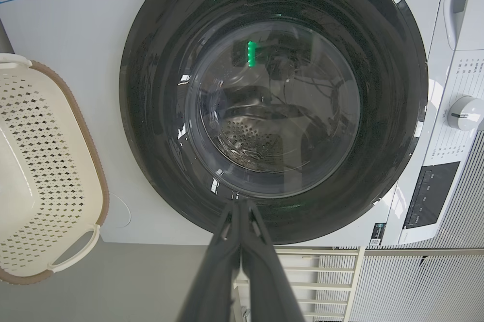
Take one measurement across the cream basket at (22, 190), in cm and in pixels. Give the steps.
True size ≈ 29.3 cm
Endpoints: (22, 56), (22, 283)
Apparent size = 283 - 56 = 227 px
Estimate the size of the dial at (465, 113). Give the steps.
True size ≈ 4.9 cm
Endpoints: (461, 130), (471, 96)
Apparent size = sqrt((471 - 461)^2 + (130 - 96)^2) = 35 px
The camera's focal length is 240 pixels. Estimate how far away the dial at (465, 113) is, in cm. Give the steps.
Depth = focal length * true size / apparent size = 240 * 4.9 / 35 = 33.6 cm
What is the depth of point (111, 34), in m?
0.342
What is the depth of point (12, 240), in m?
0.363
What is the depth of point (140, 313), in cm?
73.1
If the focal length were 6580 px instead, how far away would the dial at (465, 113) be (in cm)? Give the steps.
Depth = focal length * true size / apparent size = 6580 * 4.9 / 35 = 921.2 cm
